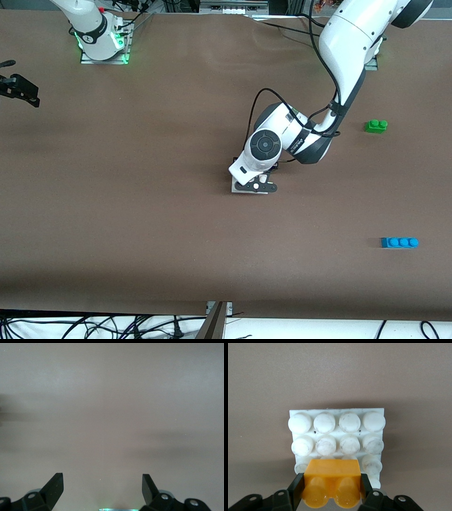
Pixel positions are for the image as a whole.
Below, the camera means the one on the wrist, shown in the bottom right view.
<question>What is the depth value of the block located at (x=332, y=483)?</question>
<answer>I'd estimate 13.8 centimeters.</answer>
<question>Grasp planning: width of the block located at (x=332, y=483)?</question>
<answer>Roughly 5.8 centimeters.</answer>
